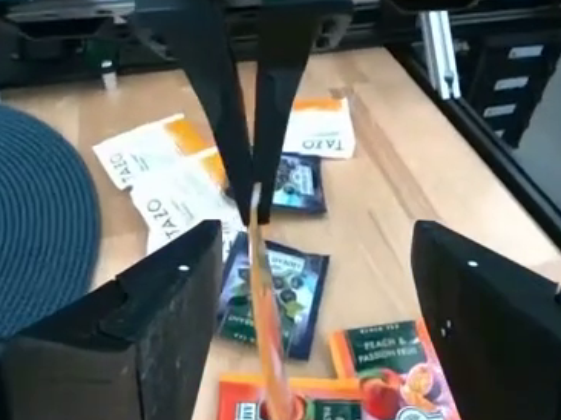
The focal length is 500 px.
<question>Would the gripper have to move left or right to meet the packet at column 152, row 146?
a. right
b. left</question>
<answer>b</answer>
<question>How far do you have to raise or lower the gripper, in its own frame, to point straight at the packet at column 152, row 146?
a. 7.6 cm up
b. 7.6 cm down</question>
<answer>b</answer>
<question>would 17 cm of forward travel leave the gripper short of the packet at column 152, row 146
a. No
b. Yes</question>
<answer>b</answer>
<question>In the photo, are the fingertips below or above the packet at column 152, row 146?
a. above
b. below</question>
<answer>b</answer>
